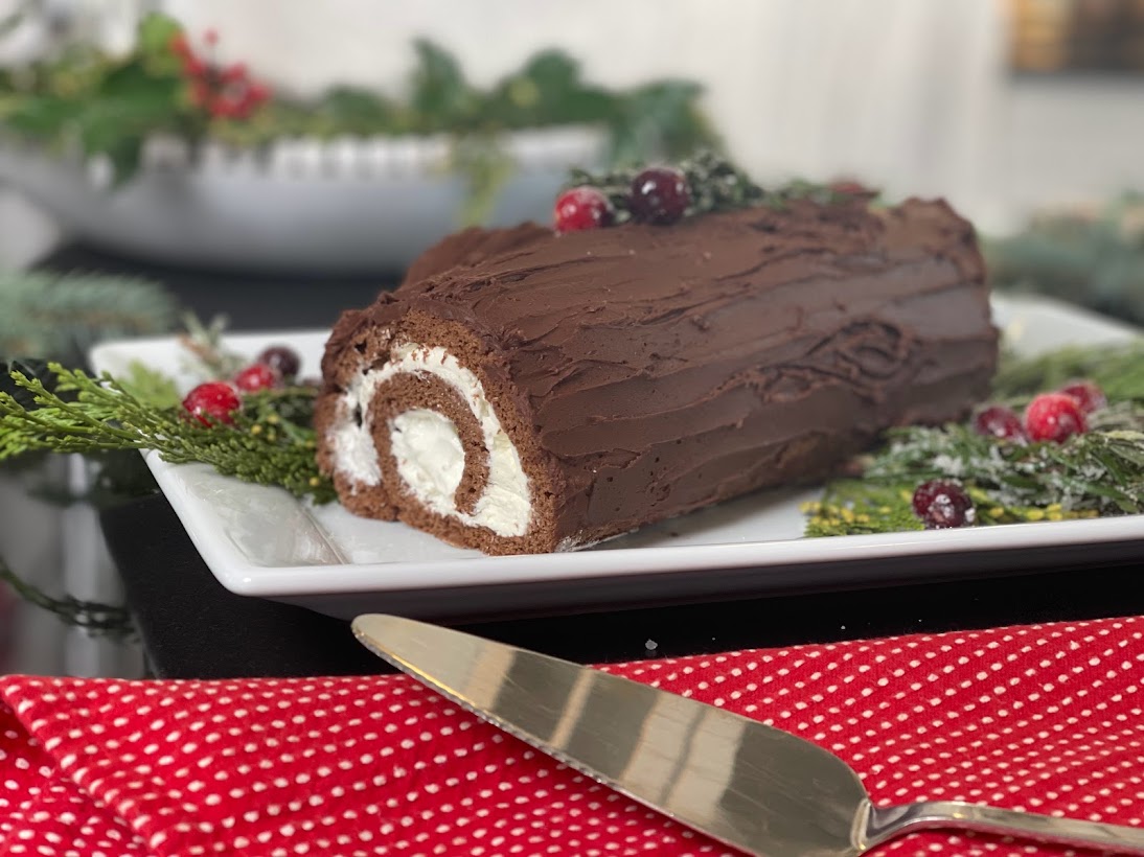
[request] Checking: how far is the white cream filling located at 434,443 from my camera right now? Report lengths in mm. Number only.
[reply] 625
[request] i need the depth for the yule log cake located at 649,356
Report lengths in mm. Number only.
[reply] 621
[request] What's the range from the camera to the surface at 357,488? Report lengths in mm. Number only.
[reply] 642
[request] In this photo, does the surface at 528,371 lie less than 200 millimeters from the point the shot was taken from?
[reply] No.
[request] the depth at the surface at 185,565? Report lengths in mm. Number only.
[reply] 583
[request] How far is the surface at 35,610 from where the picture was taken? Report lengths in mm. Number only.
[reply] 568
